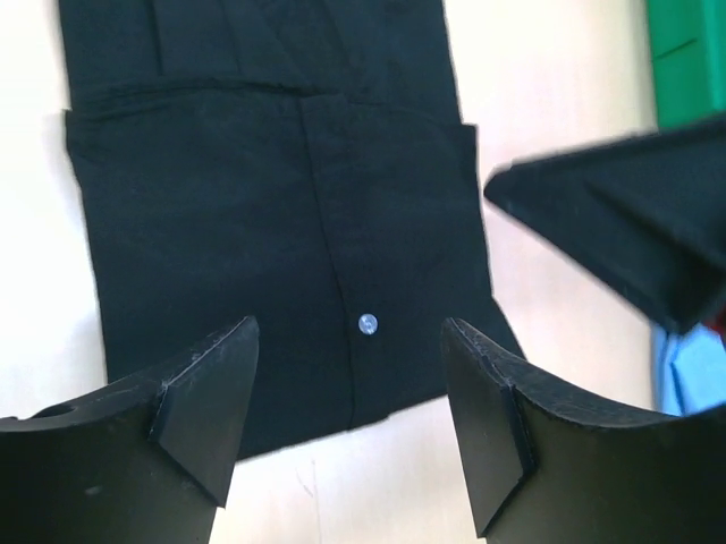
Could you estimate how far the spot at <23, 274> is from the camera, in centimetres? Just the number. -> 23.0
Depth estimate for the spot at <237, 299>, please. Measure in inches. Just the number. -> 10.2
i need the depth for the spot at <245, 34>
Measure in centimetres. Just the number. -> 27.0
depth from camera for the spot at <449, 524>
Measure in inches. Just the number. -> 13.2
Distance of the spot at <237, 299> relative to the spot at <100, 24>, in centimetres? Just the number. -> 16.9
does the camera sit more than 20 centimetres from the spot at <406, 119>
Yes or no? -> Yes
